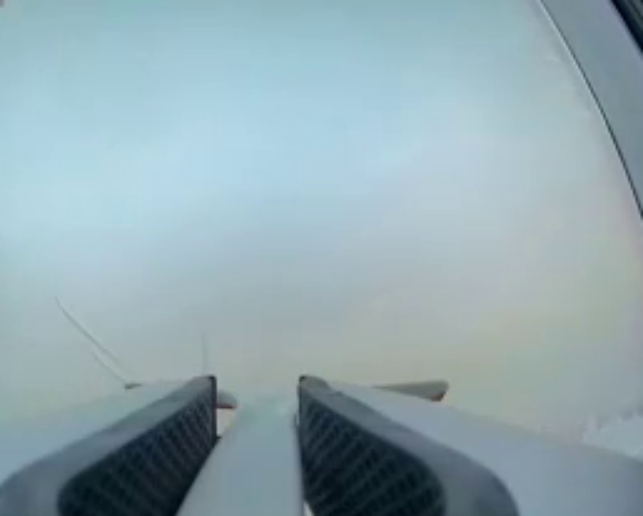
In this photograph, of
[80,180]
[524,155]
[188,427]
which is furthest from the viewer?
[524,155]

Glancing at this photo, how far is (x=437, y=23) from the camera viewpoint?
24.2 centimetres

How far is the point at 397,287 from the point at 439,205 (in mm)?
55

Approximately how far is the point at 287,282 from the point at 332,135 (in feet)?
0.302

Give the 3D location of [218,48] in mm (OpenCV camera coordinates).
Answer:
(-69, -143, 225)

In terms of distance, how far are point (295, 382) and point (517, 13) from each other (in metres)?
0.312

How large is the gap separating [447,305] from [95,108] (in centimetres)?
25.4

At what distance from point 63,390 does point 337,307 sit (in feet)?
0.531

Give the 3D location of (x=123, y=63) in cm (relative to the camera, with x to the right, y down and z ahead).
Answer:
(-13.8, -13.6, 21.8)

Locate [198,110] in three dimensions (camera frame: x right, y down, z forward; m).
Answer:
(-0.077, -0.092, 0.216)

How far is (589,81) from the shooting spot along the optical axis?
236 millimetres

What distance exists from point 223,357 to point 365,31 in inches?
9.11

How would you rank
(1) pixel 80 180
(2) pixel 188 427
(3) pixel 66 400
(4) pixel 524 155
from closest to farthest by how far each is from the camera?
(2) pixel 188 427 → (3) pixel 66 400 → (1) pixel 80 180 → (4) pixel 524 155

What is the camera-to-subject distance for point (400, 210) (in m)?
0.216

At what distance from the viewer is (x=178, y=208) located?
205 mm

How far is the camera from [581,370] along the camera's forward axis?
0.211 meters

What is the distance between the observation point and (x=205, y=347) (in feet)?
0.638

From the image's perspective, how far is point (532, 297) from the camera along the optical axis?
0.704 feet

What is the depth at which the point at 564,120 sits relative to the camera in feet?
0.777

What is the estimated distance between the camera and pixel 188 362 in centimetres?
19.2

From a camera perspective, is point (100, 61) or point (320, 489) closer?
point (320, 489)

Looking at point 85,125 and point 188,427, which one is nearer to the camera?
point 188,427

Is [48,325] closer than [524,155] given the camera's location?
Yes
